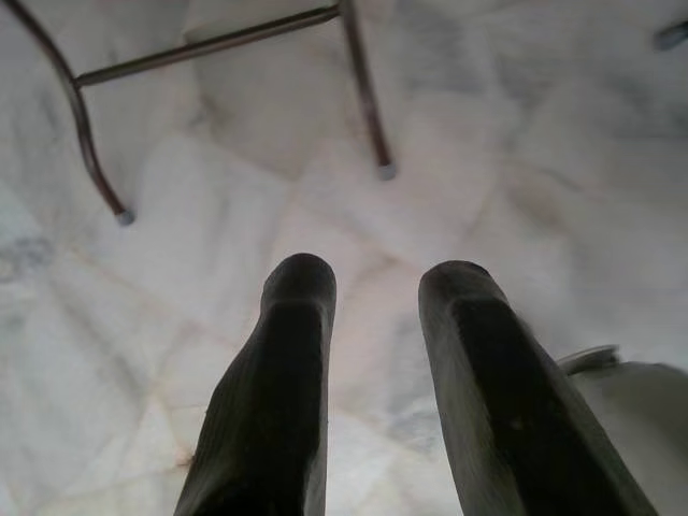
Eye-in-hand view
**In this photo, does the spot at pixel (142, 223) lie less than 200 cm from the point the shot was taken from?
(A) No
(B) Yes**
(B)

**In this photo, does the floor at (215, 129) lie less than 37 cm from the point the shot was taken from?
(A) No
(B) Yes**
(A)

**In this photo, does the spot at pixel (218, 340) lie less than 40 cm from the point the shot was taken from?
(A) No
(B) Yes**
(A)

